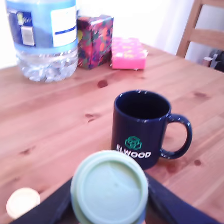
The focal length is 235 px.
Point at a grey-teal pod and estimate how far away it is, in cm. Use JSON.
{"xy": [109, 194], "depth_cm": 9.9}
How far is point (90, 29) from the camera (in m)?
0.579
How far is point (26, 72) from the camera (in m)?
0.572
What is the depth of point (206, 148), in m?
0.411
